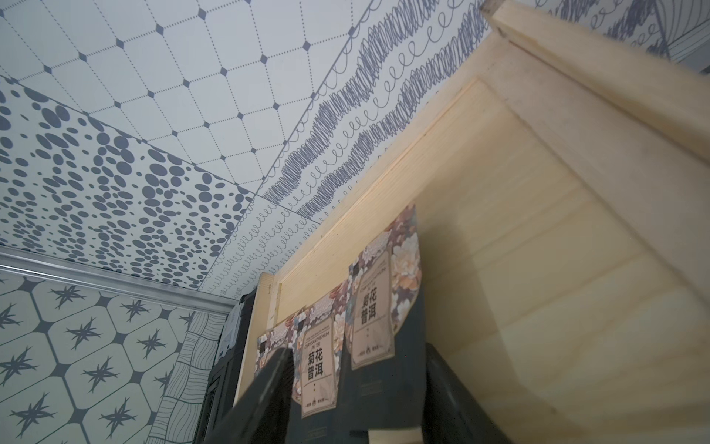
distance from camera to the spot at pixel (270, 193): 37.0 cm
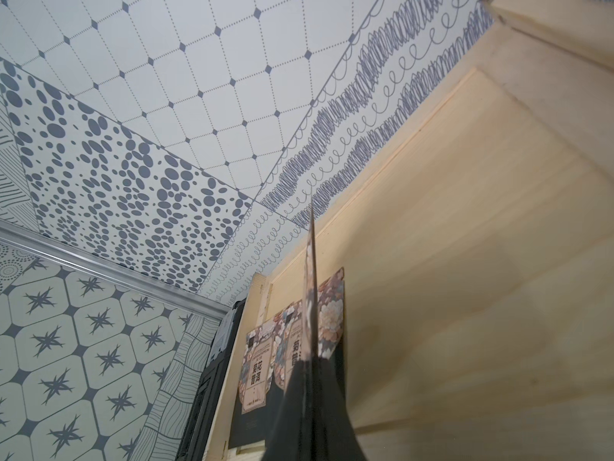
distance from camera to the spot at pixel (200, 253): 52.4 cm
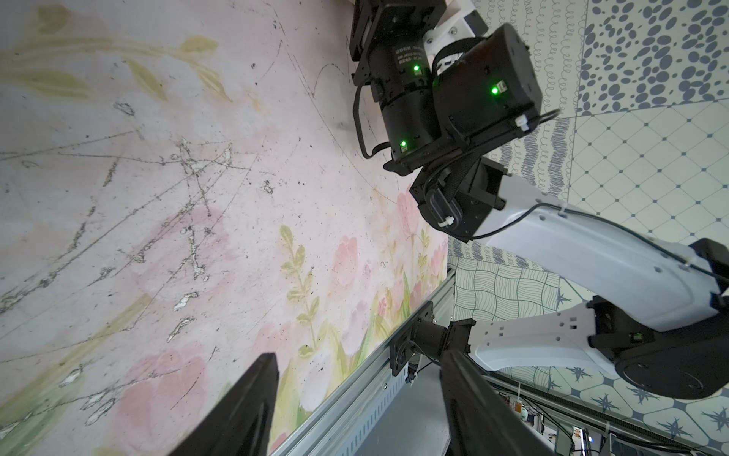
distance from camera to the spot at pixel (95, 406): 16.0 cm
